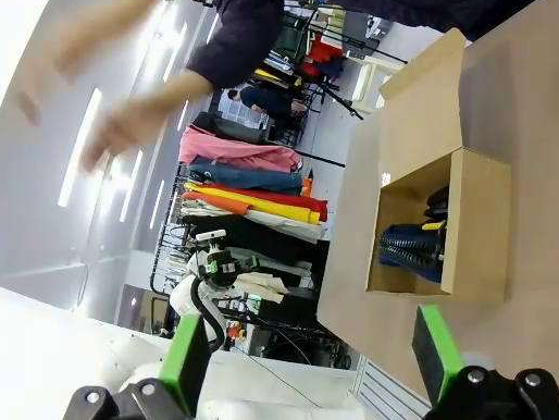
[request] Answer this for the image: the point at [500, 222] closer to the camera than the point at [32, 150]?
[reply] Yes
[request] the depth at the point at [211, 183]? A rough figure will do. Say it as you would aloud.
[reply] Two hundred eleven centimetres
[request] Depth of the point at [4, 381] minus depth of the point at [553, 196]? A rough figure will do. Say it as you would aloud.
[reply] One hundred twenty-two centimetres
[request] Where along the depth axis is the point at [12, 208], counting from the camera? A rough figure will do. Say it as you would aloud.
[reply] Two hundred twenty-nine centimetres
